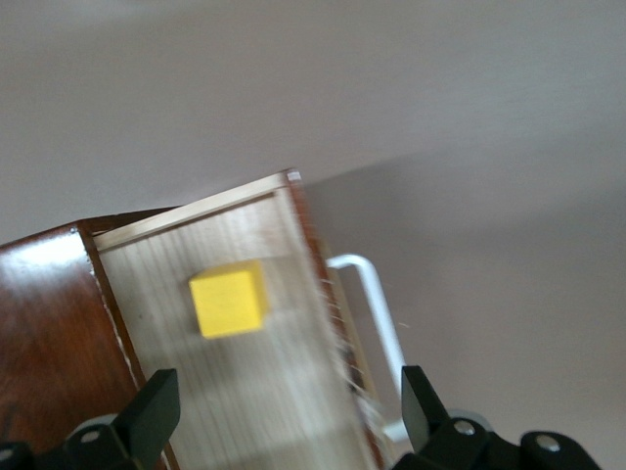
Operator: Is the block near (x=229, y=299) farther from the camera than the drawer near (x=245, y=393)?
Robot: No
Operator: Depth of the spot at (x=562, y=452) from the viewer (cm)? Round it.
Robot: 9 cm
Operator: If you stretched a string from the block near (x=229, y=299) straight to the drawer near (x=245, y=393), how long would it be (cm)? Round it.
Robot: 12 cm
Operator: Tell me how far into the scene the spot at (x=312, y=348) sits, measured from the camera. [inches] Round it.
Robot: 13 in
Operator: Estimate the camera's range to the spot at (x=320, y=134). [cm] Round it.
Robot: 43 cm
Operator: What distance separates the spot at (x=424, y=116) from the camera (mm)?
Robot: 422 mm
